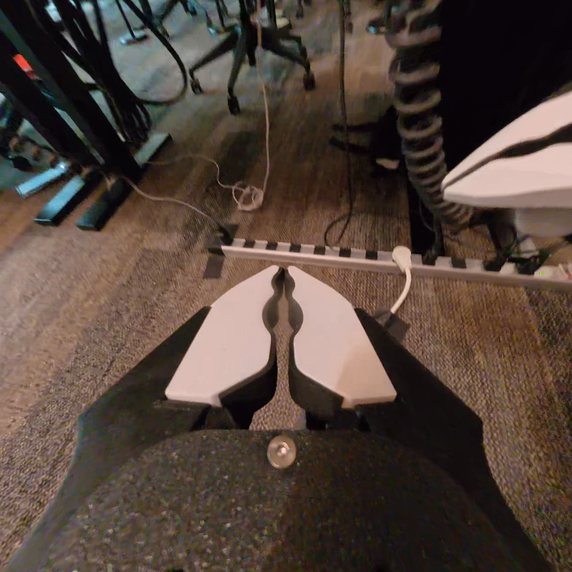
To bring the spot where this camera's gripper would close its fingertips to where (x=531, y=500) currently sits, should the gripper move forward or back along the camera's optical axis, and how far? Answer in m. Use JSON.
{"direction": "forward", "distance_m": 0.215}

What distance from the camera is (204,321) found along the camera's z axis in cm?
8.7

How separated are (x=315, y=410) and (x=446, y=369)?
51.2cm

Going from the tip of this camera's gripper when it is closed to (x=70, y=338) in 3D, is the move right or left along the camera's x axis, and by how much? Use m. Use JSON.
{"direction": "left", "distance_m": 0.534}

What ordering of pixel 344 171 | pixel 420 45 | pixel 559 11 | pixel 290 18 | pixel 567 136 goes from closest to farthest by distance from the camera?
pixel 567 136
pixel 420 45
pixel 559 11
pixel 344 171
pixel 290 18

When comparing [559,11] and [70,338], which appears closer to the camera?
[559,11]

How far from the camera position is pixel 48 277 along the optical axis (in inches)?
28.10

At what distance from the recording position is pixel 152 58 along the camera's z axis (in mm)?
1748

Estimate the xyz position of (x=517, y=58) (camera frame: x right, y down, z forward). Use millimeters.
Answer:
(427, -419, 442)

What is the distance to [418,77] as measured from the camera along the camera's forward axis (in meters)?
0.244

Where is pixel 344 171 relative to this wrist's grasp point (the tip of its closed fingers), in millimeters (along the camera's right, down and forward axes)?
(203, -382, 679)

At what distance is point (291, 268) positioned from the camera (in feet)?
0.392

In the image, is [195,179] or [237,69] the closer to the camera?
[195,179]

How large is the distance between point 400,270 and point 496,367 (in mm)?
259

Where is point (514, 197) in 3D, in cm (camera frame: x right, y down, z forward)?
(11.4, -4.4, 12.0)

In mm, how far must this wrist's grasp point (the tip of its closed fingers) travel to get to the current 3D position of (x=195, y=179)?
914

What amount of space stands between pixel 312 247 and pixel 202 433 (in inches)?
23.31

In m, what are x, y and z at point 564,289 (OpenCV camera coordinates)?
(0.599, 0.007, 0.516)

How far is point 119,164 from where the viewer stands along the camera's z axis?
0.856 metres

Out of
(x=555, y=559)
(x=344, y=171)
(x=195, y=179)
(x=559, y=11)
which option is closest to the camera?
(x=555, y=559)

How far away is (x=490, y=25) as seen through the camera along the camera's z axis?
1.396 feet

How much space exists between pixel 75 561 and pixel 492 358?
61.9 cm

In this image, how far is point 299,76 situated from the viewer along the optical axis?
1286mm

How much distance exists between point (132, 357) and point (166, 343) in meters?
0.586

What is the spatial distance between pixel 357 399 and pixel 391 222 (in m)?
0.710

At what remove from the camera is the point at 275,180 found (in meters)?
0.842

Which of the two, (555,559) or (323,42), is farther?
(323,42)
